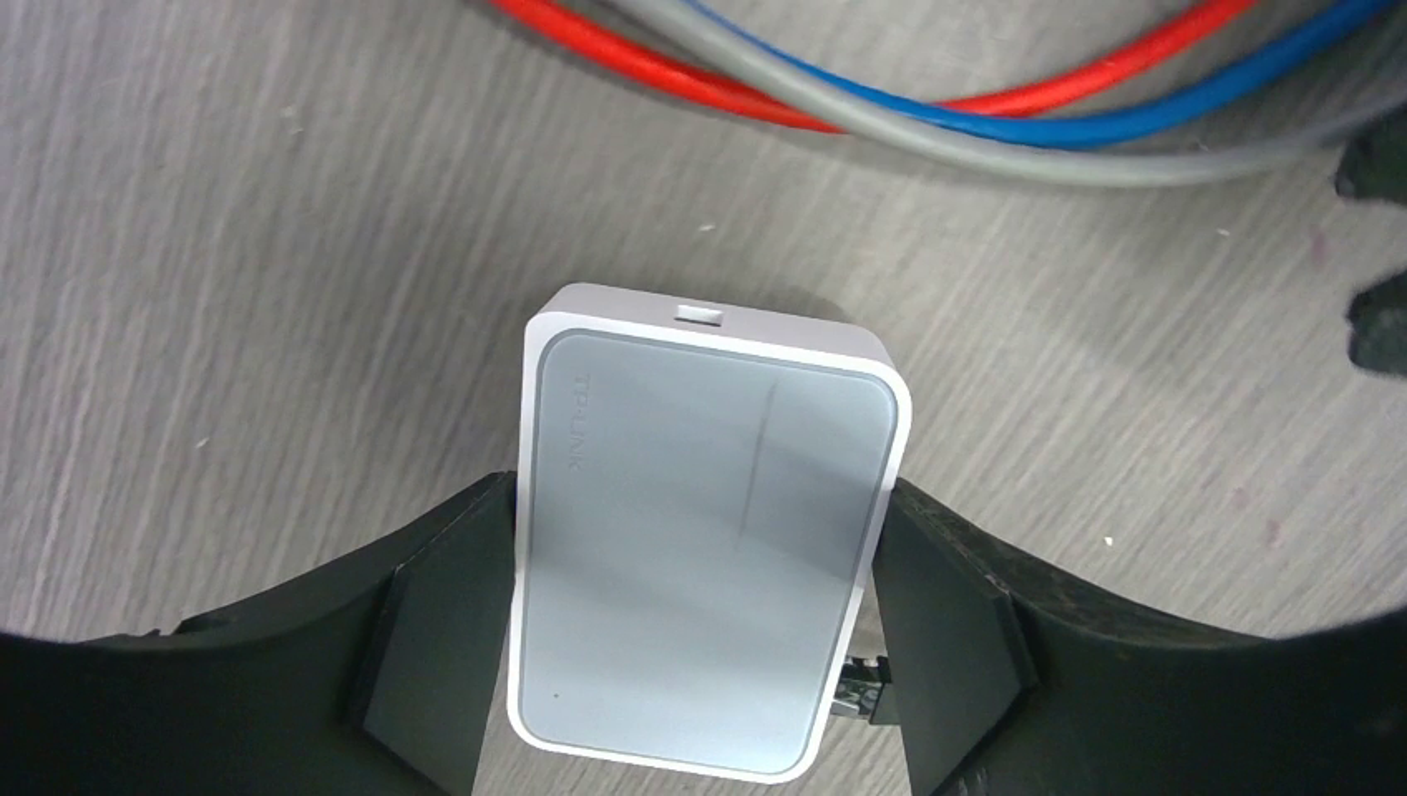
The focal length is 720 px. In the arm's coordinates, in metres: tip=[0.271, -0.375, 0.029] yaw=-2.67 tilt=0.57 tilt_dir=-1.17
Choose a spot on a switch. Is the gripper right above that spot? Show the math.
Switch: at (705, 546)
Going straight down, the gripper lands at: (687, 487)
Gap right in the picture ≈ 0.004 m
Gap up in the picture ≈ -0.006 m
Picture right, in the arm's axes = (cos(yaw), sin(yaw)) = (cos(-2.67), sin(-2.67)) = (-0.891, -0.454)
Picture up, in the arm's axes = (-sin(yaw), cos(yaw)) = (0.454, -0.891)
Move = gap right × picture right + gap up × picture up = 0.004 × (-0.891, -0.454) + (-0.006) × (0.454, -0.891) = (-0.006, 0.004) m
Goal = tip + move = (0.271, -0.375) + (-0.006, 0.004) = (0.265, -0.371) m
Length of the move = √((-0.006)² + 0.004²) = 0.007 m
Lined up (within 0.02 m)? 0.007 < 0.02, so yes
